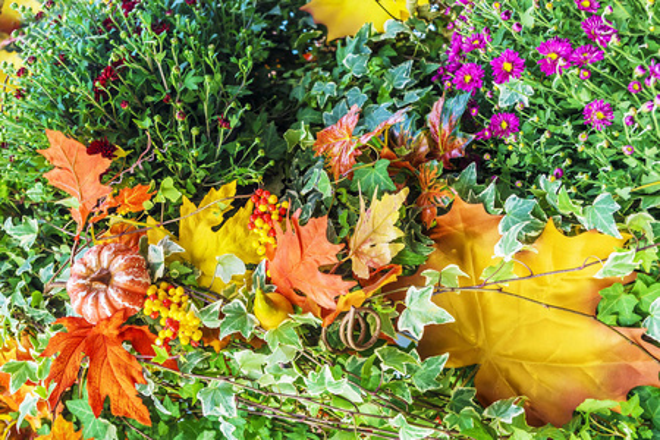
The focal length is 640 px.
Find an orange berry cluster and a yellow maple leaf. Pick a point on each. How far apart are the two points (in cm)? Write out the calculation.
Orange berry cluster: pixel (266, 219), depth ~ 57.5 cm
Yellow maple leaf: pixel (211, 238), depth ~ 59.7 cm
Difference in the image plane ~ 5.6 cm
Depth difference = 59.7 - 57.5 = 2.2 cm
Straight-line distance = sqrt(difference in the image plane**2 + depth difference**2) = sqrt(5.6**2 + 2.2**2) = 6.0 cm
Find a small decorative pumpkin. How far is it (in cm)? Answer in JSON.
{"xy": [107, 282], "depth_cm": 55.4}
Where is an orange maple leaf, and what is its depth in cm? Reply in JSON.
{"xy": [101, 363], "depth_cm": 55.7}
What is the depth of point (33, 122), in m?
0.621
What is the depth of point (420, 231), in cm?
58.1
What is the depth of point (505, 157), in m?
0.633
